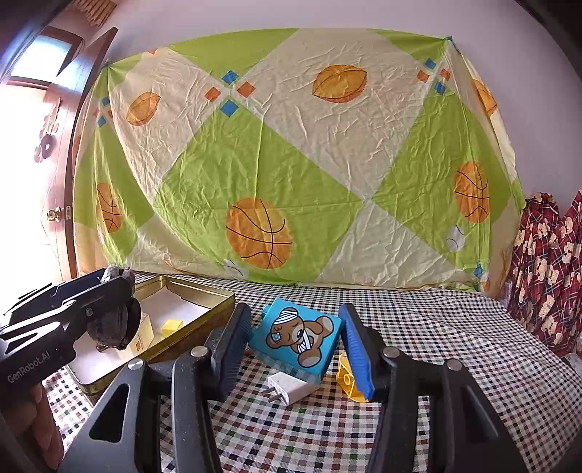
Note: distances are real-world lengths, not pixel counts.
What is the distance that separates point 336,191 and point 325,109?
0.197m

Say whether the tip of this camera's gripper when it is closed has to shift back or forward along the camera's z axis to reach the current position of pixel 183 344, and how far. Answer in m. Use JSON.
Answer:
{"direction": "forward", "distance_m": 0.099}

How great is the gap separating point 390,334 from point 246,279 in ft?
1.198

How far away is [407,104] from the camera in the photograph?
41.1cm

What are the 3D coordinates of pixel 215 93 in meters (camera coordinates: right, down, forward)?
(-0.199, -0.400, 0.441)

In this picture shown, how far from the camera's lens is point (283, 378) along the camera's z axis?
20.7 centimetres

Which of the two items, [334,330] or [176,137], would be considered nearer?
[334,330]

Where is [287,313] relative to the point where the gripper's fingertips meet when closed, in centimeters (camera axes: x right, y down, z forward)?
(-0.4, -0.4, -1.9)

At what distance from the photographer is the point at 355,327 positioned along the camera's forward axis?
0.094m

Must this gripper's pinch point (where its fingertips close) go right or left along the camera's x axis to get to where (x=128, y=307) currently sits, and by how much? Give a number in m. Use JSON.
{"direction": "left", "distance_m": 0.118}

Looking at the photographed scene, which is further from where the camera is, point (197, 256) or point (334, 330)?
point (197, 256)

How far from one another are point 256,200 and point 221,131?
0.196 metres

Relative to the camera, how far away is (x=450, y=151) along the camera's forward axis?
418 mm

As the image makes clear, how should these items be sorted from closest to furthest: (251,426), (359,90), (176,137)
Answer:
(251,426), (359,90), (176,137)

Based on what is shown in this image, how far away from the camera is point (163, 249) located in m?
0.548

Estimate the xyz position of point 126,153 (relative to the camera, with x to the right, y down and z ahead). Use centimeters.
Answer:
(-50.5, -29.2, 48.7)

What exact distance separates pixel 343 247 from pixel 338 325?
0.396 metres

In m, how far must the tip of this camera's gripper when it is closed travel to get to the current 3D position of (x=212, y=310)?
0.205

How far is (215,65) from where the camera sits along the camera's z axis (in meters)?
0.424

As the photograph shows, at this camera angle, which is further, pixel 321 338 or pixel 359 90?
pixel 359 90

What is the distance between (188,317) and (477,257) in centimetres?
67.7

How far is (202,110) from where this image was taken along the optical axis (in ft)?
1.480

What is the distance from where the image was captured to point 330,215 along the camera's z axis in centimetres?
47.6

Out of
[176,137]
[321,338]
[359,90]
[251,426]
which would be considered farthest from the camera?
[176,137]

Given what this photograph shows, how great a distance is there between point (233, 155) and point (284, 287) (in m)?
0.335

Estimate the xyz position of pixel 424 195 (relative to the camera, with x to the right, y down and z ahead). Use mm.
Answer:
(304, -127, 447)

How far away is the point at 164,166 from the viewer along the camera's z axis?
0.482m
